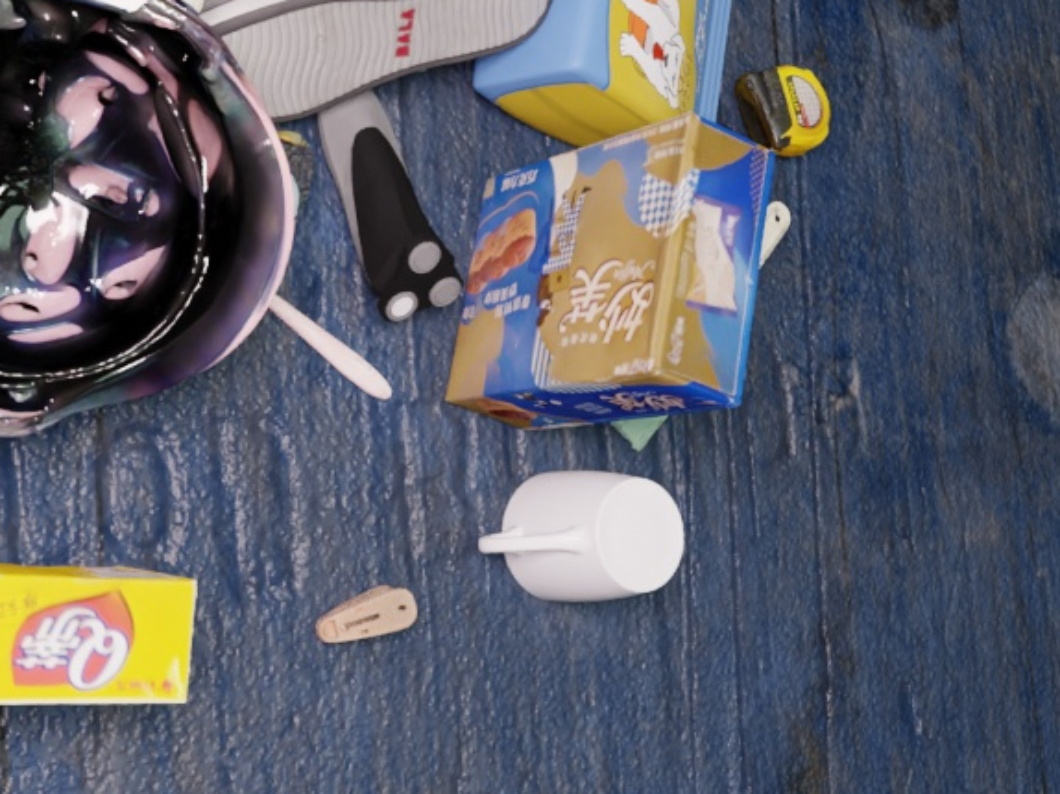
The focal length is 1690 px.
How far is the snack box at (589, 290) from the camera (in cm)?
101.3
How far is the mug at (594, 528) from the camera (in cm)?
103.8
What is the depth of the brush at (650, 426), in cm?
116.6
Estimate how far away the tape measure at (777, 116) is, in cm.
123.3
